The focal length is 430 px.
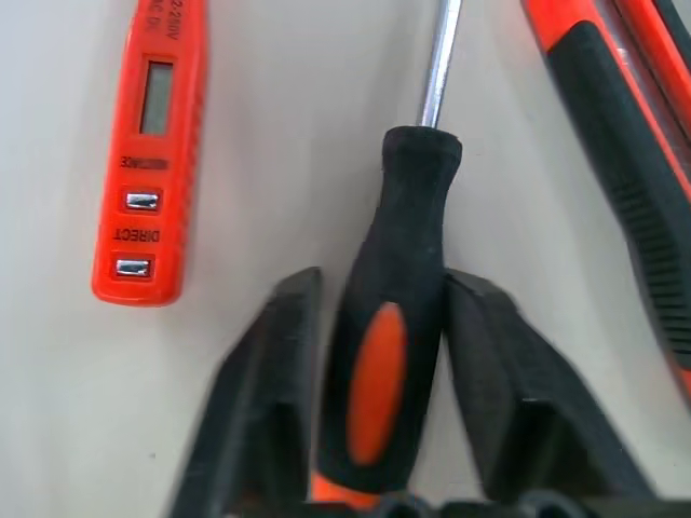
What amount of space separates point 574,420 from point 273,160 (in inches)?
3.24

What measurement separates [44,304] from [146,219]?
3.3cm

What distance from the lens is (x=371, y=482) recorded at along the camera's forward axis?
0.08 m

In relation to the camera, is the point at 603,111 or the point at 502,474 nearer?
the point at 502,474

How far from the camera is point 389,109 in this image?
10.8 cm

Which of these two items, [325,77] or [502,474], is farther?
[325,77]

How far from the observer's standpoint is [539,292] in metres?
0.11

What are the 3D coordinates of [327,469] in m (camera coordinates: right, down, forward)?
(-0.003, 0.042, 0.083)

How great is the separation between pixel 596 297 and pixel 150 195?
0.11m

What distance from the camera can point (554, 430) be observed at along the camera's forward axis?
0.201ft

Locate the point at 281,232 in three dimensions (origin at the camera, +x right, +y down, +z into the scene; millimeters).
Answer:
(-15, -6, 103)

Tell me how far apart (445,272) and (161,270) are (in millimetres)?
59

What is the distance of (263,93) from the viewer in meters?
0.11

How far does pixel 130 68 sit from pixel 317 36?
46 millimetres

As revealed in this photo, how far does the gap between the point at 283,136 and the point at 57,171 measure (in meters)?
0.05

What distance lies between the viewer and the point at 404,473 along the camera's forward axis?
85mm

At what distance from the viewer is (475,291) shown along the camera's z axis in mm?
79

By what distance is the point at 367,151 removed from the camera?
0.11 m

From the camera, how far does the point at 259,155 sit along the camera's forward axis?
0.10 meters

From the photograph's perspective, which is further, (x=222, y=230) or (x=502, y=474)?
(x=222, y=230)

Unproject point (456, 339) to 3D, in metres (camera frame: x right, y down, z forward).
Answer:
(0.022, 0.016, 0.085)
